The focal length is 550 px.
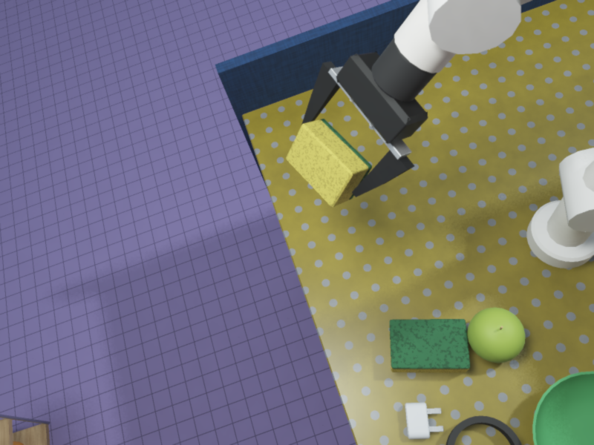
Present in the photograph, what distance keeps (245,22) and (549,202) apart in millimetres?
1729

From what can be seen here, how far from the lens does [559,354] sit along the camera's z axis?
728mm

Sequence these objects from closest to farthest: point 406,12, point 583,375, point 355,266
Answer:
point 583,375, point 355,266, point 406,12

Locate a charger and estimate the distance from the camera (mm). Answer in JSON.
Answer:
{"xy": [419, 420], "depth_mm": 705}

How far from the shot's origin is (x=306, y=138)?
0.614 meters

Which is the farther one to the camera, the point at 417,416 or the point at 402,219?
the point at 402,219

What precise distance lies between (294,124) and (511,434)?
57.9 centimetres

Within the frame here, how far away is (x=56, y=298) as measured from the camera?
5.984 ft

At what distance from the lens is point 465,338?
720mm

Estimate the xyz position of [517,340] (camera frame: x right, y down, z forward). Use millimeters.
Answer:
(278, 149, 687)

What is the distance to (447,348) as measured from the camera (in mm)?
719

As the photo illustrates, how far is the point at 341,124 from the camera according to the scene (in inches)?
36.67

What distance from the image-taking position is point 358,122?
0.928 m

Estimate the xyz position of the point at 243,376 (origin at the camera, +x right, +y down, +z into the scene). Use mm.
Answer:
(-158, 458, 1622)

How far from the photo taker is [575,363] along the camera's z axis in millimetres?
721

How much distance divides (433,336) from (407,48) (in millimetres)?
400

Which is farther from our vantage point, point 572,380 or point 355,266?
point 355,266

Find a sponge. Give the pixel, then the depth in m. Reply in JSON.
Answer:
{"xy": [327, 162], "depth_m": 0.603}

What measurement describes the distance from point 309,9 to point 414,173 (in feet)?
5.044
